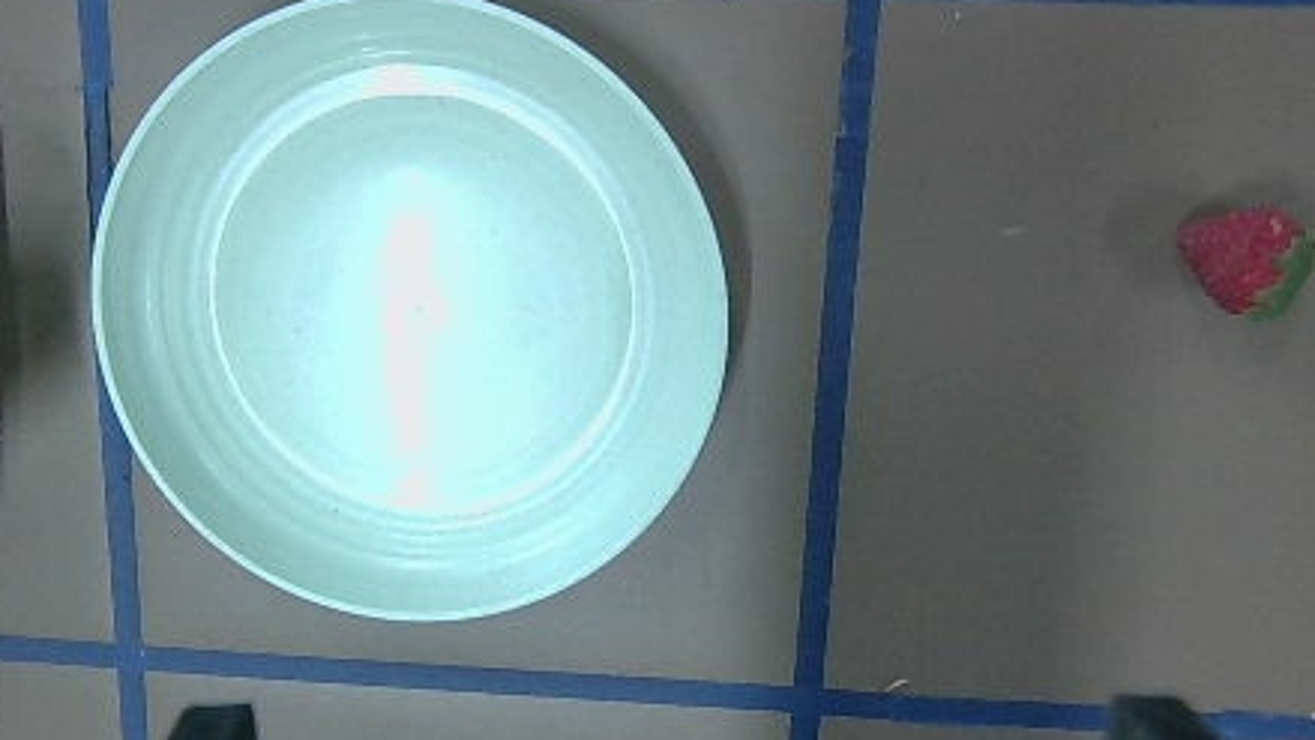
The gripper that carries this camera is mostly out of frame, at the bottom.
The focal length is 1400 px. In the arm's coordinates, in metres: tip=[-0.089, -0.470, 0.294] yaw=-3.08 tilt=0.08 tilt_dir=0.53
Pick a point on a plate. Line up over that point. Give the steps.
Plate: at (411, 286)
Going straight down, the gripper lands at: (701, 298)
Gap right in the picture ≈ -0.092 m
Gap up in the picture ≈ 0.002 m
Picture right, in the arm's axes = (cos(yaw), sin(yaw)) = (cos(-3.08), sin(-3.08)) = (-0.998, -0.062)
Picture up, in the arm's axes = (-sin(yaw), cos(yaw)) = (0.062, -0.998)
Move = gap right × picture right + gap up × picture up = -0.092 × (-0.998, -0.062) + 0.002 × (0.062, -0.998) = (0.092, 0.004) m
New position = tip + move = (-0.089, -0.470) + (0.092, 0.004) = (0.003, -0.466) m
Length of the move = √(0.092² + 0.004²) = 0.092 m
Already lined up (within 0.02 m)? 0.092 ≥ 0.02, so no
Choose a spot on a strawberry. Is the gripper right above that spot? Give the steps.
Strawberry: at (1250, 256)
Going straight down, the gripper lands at: (701, 298)
Gap right in the picture ≈ 0.156 m
Gap up in the picture ≈ 0.012 m
Picture right, in the arm's axes = (cos(yaw), sin(yaw)) = (cos(-3.08), sin(-3.08)) = (-0.998, -0.062)
Picture up, in the arm's axes = (-sin(yaw), cos(yaw)) = (0.062, -0.998)
Move = gap right × picture right + gap up × picture up = 0.156 × (-0.998, -0.062) + 0.012 × (0.062, -0.998) = (-0.155, -0.022) m
New position = tip + move = (-0.089, -0.470) + (-0.155, -0.022) = (-0.244, -0.492) m
Length of the move = √((-0.155)² + (-0.022)²) = 0.157 m
Lined up (within 0.02 m)? 0.157 ≥ 0.02, so no
